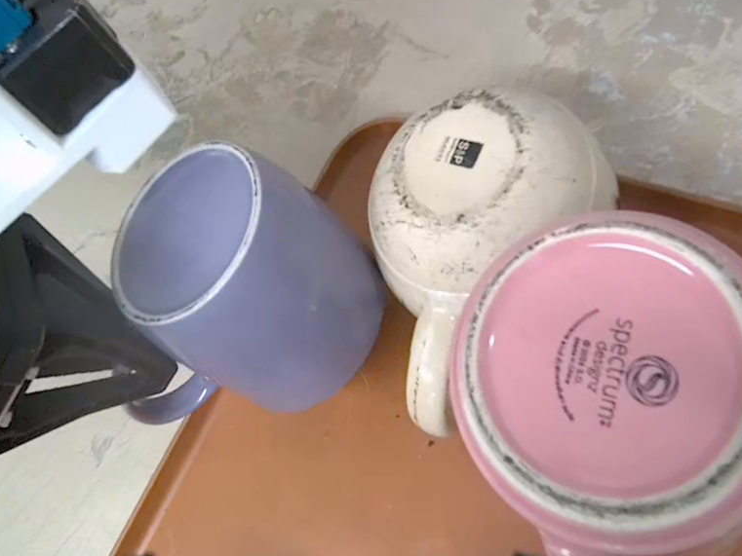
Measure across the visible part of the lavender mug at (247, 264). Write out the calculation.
Real size ≈ 10.7 cm
Endpoints: (238, 147), (258, 404)
Size in the image = √((258 − 238)² + (404 − 147)²) = 258 px
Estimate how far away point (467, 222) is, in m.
0.237
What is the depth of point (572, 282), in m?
0.184
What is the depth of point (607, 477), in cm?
16.0
